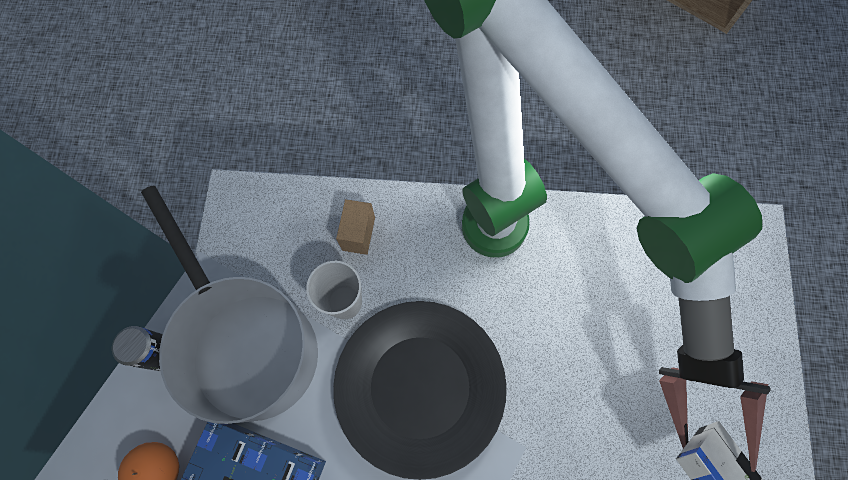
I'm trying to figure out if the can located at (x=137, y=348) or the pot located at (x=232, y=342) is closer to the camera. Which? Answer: the can
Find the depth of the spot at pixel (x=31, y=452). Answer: approximately 41.9 inches
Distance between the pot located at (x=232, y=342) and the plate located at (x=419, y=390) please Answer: approximately 11.9 inches
